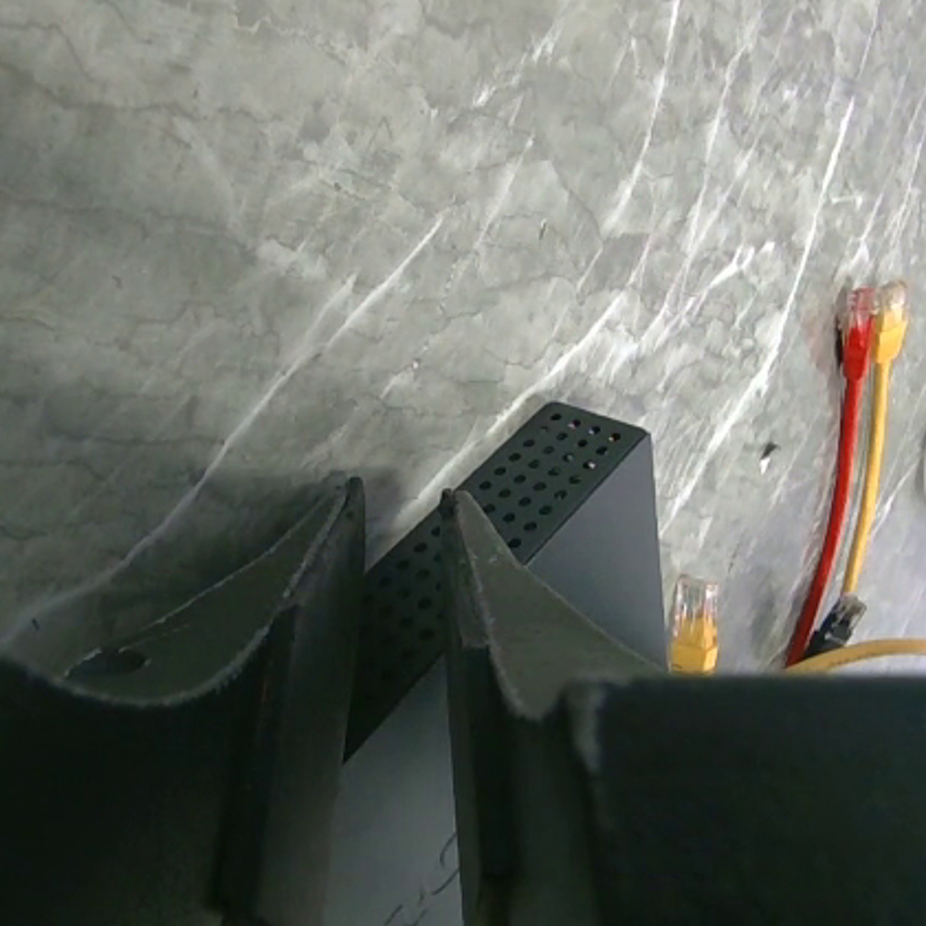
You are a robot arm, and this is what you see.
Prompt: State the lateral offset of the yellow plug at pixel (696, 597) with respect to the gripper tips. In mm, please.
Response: Just about 92mm to the right.

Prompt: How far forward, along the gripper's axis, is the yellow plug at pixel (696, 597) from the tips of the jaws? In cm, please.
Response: About 5.0cm, forward only.

